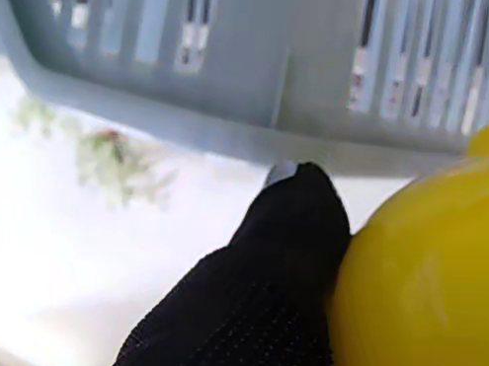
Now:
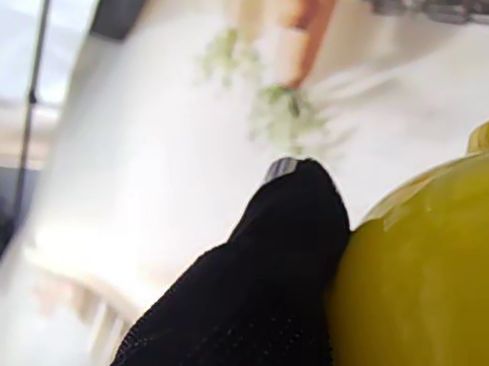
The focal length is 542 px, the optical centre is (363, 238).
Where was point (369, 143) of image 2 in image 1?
[191, 183]
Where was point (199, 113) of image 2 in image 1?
[24, 162]
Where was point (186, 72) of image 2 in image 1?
[2, 124]
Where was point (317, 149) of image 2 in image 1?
[146, 189]
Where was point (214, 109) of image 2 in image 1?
[40, 158]
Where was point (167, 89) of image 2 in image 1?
out of view
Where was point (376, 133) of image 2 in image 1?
[194, 176]
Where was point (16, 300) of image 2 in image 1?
out of view
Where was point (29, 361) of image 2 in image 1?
out of view
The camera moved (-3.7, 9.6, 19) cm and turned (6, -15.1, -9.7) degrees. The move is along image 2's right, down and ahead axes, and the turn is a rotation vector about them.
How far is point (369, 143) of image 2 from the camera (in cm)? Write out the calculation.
Match in image 1: (191, 183)
Lens distortion: small
Without the rotation = (191, 183) rotated by (-6, 15.1, 9.7) degrees = (346, 226)
Shift in y = 226 − 143 = 83 px
Pixels from centre = 226 − 238 = -12 px
Depth = (focal length × move down − pixels from centre × move ahead) / shift = (542 × 9.6 − (-12) × 19) / 83 = (5203.2 − (-228)) / 83 = 5431.2 / 83 = 65.4 cm
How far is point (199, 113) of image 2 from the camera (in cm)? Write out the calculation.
Match in image 1: (24, 162)
Lens distortion: small
Without the rotation = (24, 162) rotated by (-6, 15.1, 9.7) degrees = (211, 187)
Shift in y = 187 − 113 = 74 px
Pixels from centre = 187 − 238 = -51 px
Depth = (focal length × move down − pixels from centre × move ahead) / shift = (542 × 9.6 − (-51) × 19) / 74 = (5203.2 − (-969)) / 74 = 6172.2 / 74 = 83.4 cm
